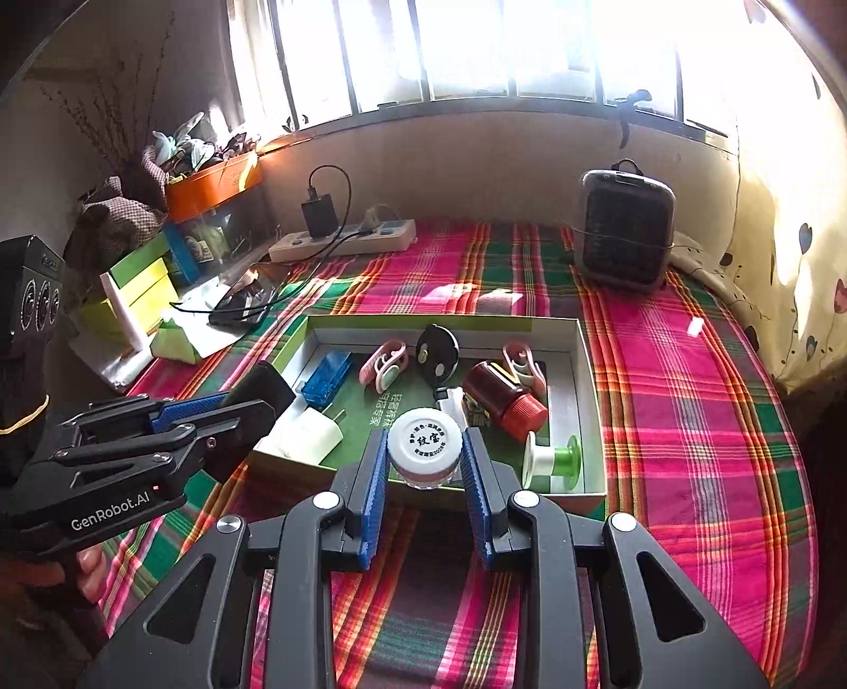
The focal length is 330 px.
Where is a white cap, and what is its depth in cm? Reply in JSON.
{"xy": [424, 441], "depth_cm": 11.0}
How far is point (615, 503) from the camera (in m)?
0.158
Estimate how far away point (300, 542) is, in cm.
6.2
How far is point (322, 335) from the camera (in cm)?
30.4
